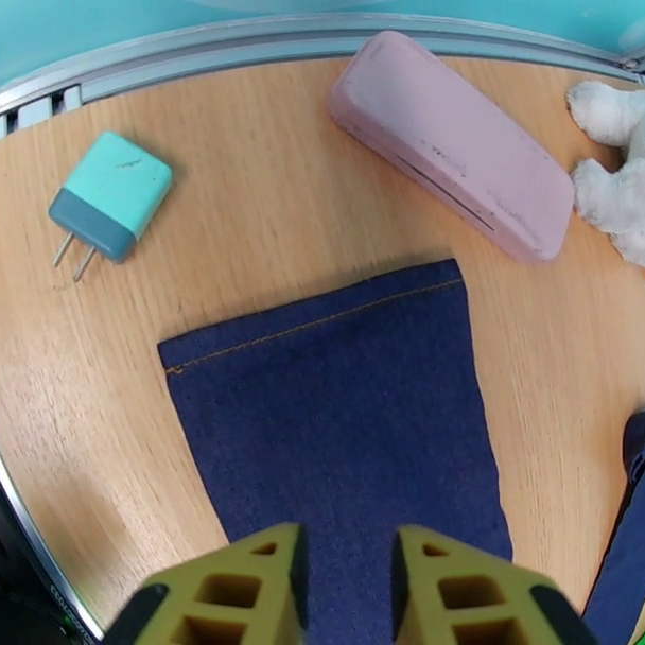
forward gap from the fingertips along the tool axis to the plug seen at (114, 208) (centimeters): 10.1
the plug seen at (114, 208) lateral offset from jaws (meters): left by 0.099
